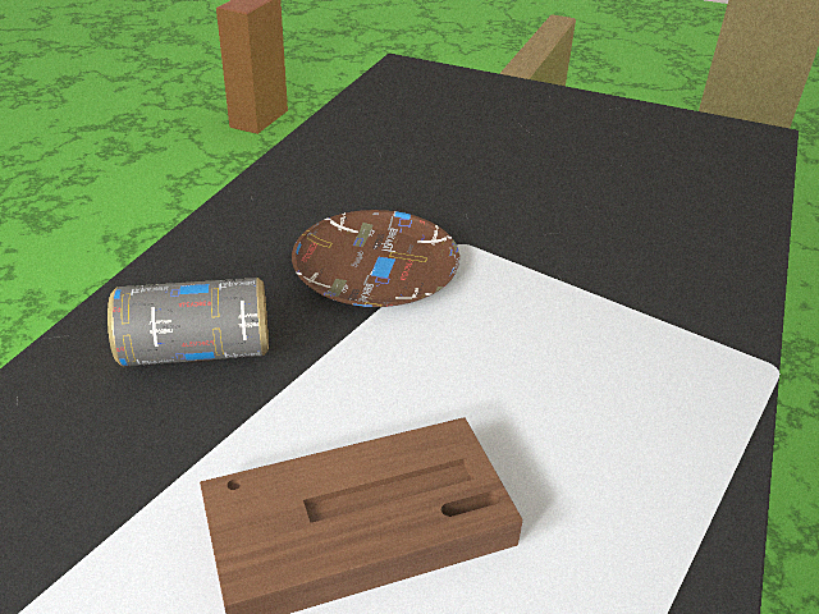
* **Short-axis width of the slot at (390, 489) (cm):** 2.0
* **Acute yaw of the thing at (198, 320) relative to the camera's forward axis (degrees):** 80
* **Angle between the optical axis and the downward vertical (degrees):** 52
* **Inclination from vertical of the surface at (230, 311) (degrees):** 49
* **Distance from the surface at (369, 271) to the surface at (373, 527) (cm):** 31.9
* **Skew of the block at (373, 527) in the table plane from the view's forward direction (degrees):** 69
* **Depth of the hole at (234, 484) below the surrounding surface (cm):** 0.5
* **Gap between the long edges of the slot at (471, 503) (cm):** 1.1
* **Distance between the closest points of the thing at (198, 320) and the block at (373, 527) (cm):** 12.7
